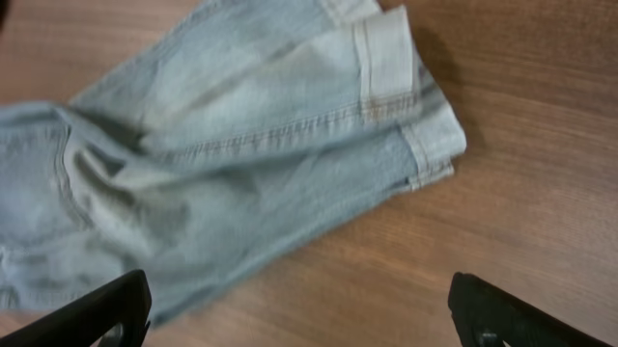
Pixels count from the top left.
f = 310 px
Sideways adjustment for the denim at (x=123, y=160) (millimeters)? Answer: left 172
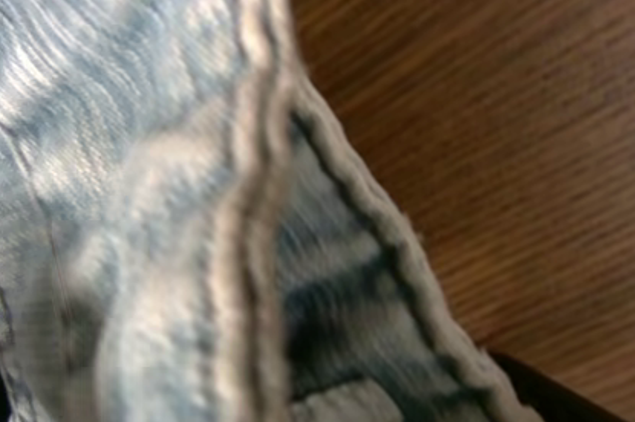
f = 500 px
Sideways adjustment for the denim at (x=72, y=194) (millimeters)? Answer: left 32
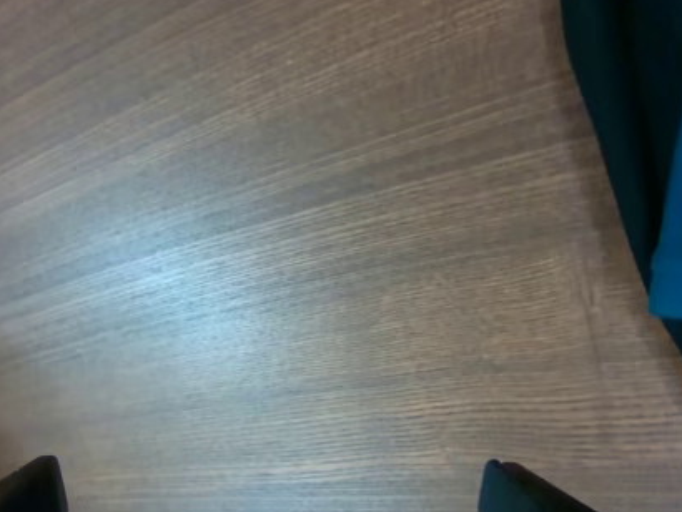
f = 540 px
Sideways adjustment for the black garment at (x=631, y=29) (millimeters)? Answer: right 135
